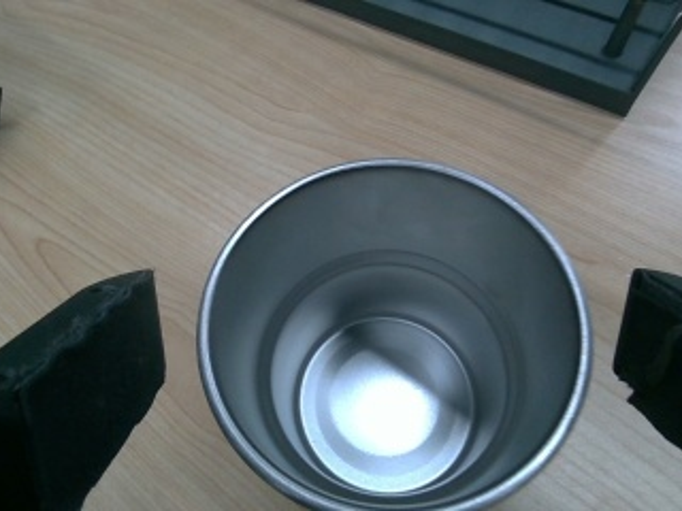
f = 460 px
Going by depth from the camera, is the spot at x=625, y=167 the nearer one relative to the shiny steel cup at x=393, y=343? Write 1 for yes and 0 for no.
0
